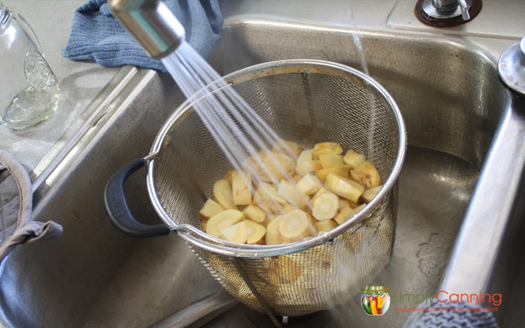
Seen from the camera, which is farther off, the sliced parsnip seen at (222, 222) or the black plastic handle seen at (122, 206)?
the sliced parsnip
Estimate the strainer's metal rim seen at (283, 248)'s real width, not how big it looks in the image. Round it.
roughly 22 centimetres
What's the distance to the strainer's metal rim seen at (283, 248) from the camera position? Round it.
roughly 54 centimetres
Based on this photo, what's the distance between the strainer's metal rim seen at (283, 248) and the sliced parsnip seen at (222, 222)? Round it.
roughly 14 centimetres
